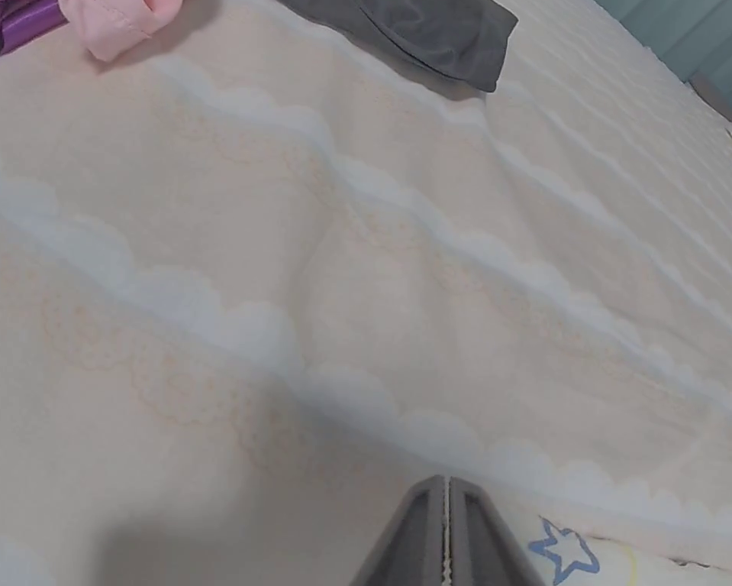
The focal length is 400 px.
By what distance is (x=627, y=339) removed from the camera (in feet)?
0.52

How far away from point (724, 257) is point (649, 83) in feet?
1.32

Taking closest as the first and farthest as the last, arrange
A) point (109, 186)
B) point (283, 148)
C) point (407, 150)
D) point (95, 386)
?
point (95, 386), point (109, 186), point (283, 148), point (407, 150)

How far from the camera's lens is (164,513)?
8.0cm

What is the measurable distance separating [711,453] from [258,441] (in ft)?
0.70

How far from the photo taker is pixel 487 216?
6.27 inches

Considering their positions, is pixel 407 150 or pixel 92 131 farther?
pixel 407 150

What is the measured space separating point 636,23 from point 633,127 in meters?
1.12

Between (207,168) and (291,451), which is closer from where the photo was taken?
(291,451)

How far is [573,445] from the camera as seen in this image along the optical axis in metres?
0.12

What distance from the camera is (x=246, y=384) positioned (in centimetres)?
9.9

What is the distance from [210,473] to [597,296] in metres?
0.17

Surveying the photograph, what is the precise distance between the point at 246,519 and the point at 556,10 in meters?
0.65

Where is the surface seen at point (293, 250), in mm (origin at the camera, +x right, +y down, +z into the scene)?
(-22, -13, 121)

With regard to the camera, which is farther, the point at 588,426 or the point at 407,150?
the point at 407,150

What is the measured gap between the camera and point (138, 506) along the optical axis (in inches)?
3.09

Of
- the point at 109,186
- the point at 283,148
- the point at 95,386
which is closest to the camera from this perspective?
the point at 95,386

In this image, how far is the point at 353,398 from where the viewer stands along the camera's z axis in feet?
0.35

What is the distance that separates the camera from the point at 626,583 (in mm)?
98

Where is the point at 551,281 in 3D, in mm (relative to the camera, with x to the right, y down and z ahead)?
(78, -5, 156)

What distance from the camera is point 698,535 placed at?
4.79 inches

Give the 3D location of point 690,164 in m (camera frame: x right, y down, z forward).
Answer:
(0.381, -0.156, 0.358)

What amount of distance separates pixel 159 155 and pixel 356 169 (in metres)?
0.07
